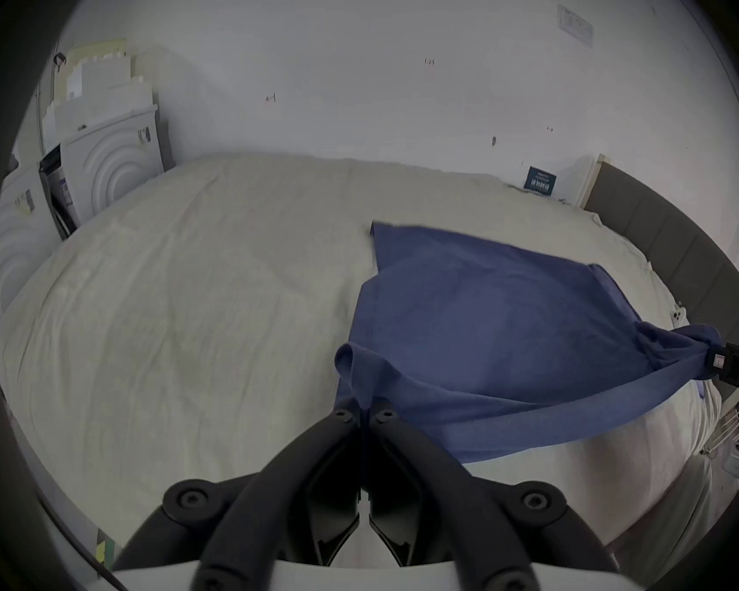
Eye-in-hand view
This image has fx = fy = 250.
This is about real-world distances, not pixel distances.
**What's the as-the-crow-flies distance from pixel (159, 397) to pixel (541, 125)?**
143.5 cm.

**Estimate how far from the lens pixel (248, 457) is.**
16.1 cm.

**Taking depth into account, what's the distance between pixel (328, 247) and pixel (192, 442)?**
31.8 cm.

